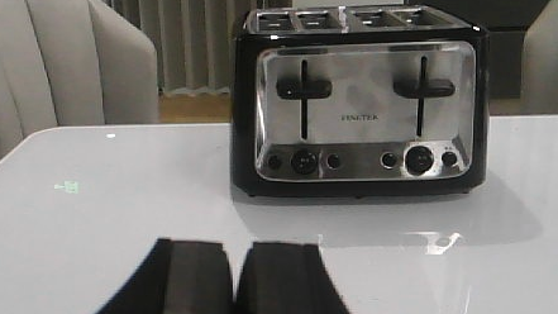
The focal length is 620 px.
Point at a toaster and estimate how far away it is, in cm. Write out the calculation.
Position in the image: (358, 100)
Endpoints: (232, 100), (486, 100)
Span in pixels = 486 - 232 = 254 px
True span ≈ 24.9 cm
Distance from the camera = focal length · true span / span in pixels = 620 · 24.9 / 254 = 60.8 cm
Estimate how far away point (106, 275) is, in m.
0.516
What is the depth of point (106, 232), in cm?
59.3
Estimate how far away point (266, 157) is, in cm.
63.1
